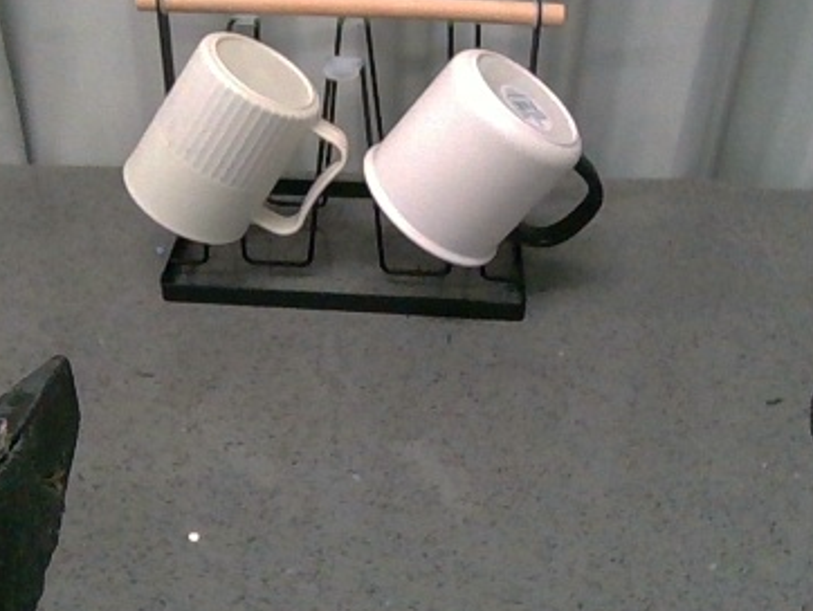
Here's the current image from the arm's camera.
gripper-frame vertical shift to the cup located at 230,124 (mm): down 142
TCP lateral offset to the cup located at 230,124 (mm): left 74
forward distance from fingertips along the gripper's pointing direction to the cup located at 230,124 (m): 0.35
